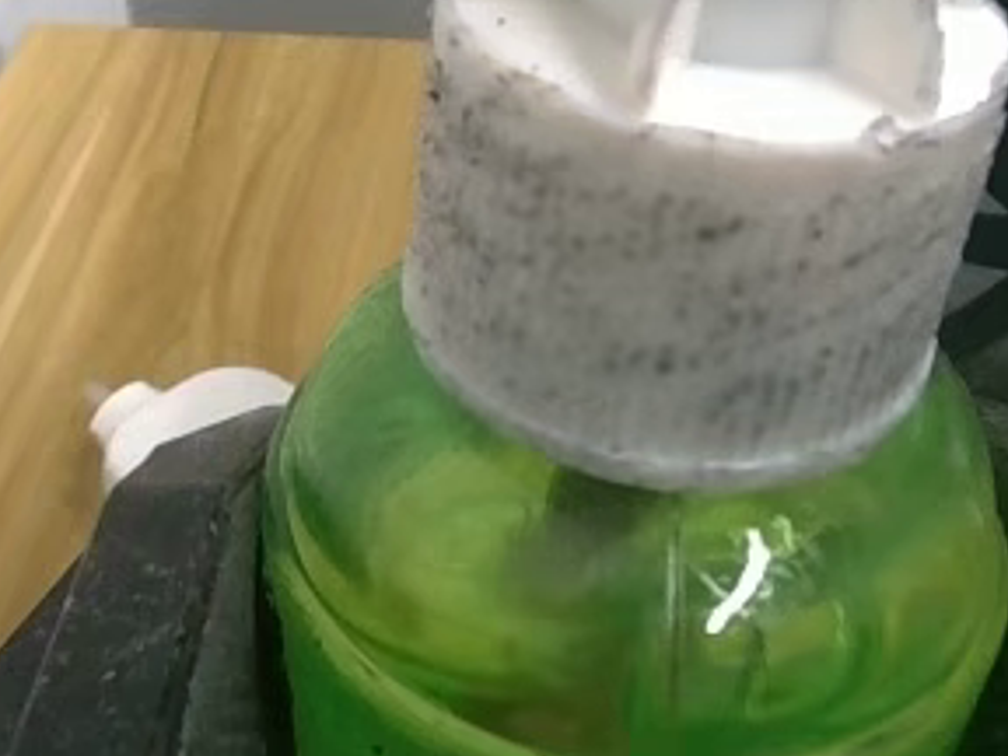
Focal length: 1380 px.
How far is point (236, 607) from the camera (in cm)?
7.2
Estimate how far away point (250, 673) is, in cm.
7.2
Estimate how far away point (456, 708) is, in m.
0.07
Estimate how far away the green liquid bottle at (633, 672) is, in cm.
7.0
